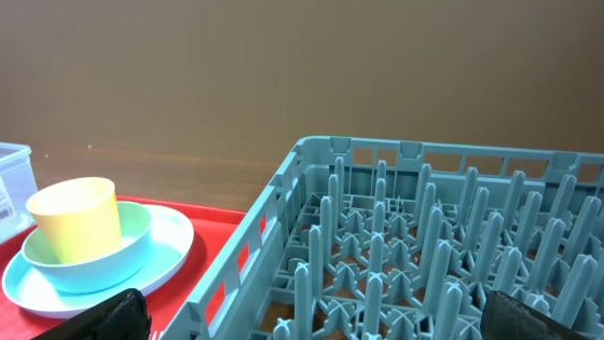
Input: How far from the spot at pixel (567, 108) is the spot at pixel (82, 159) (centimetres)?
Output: ~86.0cm
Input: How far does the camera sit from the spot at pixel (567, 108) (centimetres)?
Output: ~51.6cm
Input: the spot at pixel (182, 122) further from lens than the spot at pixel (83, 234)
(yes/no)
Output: yes
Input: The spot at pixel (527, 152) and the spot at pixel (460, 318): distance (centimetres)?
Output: ~26.4cm
